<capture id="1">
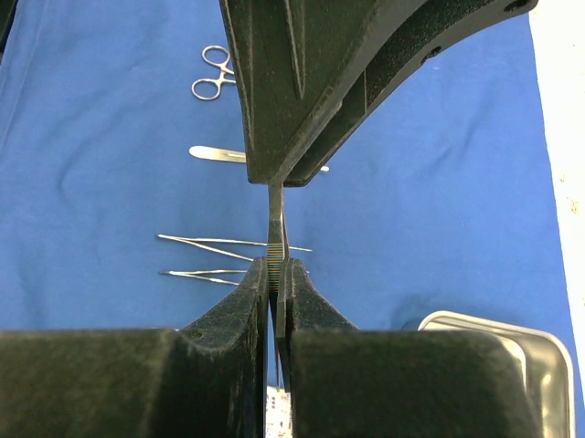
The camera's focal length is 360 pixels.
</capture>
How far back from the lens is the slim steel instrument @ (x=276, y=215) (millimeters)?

147

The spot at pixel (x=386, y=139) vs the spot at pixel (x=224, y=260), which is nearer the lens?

spot at pixel (x=224, y=260)

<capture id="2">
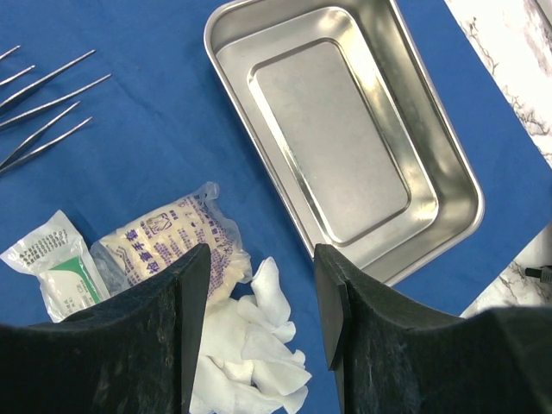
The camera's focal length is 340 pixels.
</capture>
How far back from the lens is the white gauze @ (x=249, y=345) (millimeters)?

212

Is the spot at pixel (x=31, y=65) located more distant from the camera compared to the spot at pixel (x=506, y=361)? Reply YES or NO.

YES.

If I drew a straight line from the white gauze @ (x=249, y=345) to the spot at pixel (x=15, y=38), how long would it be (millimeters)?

268

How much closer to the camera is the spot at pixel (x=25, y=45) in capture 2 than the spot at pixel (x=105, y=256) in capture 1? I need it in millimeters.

66

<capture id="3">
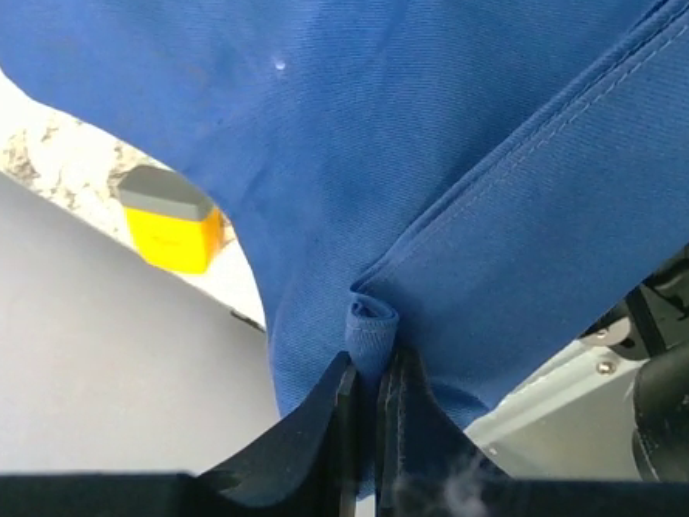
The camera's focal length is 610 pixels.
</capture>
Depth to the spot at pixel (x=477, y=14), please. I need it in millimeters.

148

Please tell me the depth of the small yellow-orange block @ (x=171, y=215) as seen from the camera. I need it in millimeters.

299

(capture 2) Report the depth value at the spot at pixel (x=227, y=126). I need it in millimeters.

276

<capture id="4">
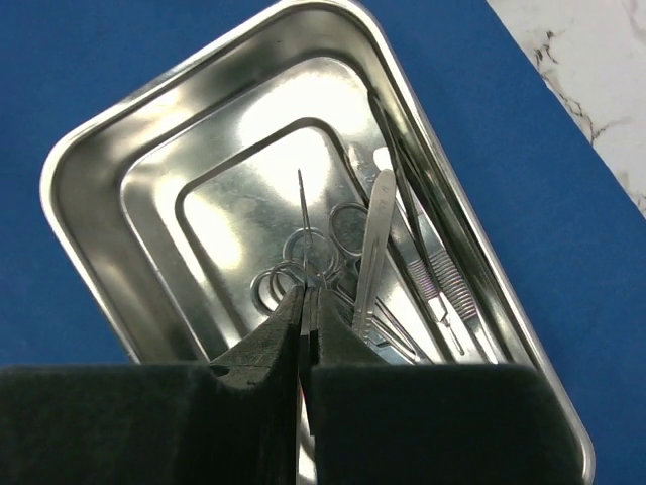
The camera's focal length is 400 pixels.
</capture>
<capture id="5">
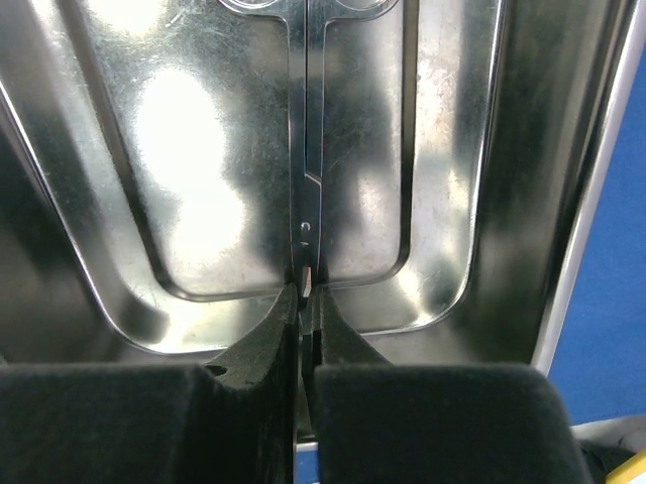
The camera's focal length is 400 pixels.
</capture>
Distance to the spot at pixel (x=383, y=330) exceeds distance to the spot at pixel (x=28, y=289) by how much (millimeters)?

36

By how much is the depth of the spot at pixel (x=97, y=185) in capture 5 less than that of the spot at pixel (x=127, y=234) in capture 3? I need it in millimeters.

222

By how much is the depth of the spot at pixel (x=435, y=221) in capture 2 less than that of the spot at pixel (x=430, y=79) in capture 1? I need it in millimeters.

112

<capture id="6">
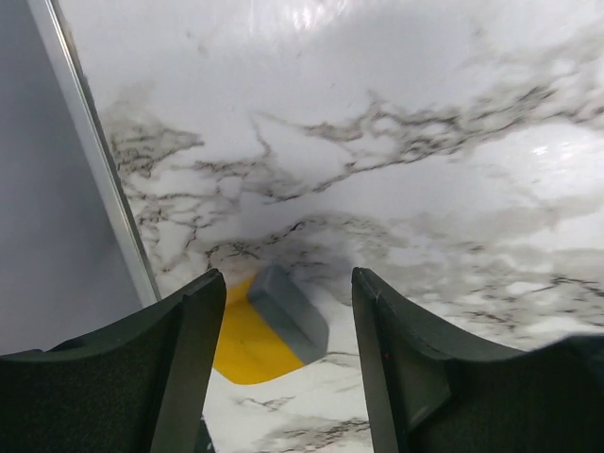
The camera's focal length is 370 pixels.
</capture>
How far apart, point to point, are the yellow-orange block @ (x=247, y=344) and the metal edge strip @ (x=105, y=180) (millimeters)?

100

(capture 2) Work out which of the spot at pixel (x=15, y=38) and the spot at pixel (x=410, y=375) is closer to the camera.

spot at pixel (x=410, y=375)

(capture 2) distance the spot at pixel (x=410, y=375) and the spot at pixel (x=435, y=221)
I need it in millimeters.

293

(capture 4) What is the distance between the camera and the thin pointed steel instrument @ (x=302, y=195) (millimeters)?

203

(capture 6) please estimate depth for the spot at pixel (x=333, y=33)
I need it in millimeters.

121

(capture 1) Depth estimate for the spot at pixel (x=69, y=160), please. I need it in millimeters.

320

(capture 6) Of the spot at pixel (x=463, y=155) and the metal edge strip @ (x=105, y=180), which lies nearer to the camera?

spot at pixel (x=463, y=155)

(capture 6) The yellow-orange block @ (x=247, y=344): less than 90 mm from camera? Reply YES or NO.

NO.

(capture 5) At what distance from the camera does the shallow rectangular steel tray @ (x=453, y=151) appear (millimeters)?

134

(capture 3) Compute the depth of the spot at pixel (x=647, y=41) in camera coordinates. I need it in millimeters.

97

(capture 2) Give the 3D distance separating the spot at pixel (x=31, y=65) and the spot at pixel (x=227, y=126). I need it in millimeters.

144

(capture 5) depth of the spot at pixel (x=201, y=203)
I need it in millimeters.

136

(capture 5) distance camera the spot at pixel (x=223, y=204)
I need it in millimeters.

137

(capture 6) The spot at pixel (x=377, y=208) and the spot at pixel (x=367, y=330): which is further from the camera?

spot at pixel (x=377, y=208)

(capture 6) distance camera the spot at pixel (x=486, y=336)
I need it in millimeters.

164

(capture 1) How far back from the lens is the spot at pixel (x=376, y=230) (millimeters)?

365

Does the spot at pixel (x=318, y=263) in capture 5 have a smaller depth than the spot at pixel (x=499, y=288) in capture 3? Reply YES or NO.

NO.

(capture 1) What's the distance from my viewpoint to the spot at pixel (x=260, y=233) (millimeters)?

336

